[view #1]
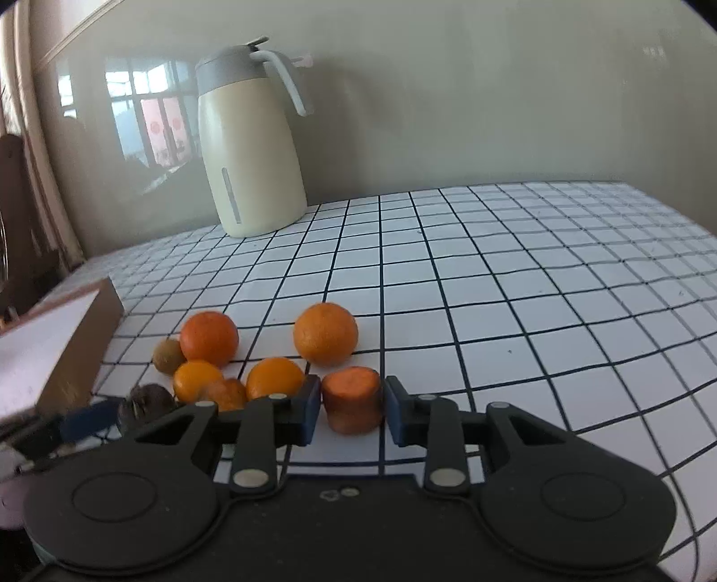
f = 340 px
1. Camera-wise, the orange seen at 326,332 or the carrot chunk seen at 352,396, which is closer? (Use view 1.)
carrot chunk
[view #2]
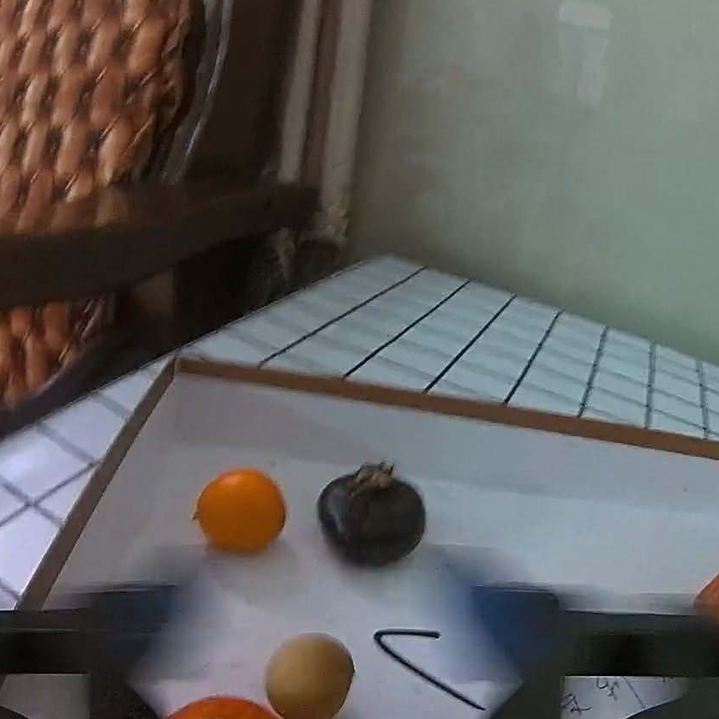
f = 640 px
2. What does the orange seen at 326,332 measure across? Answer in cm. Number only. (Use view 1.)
3.9
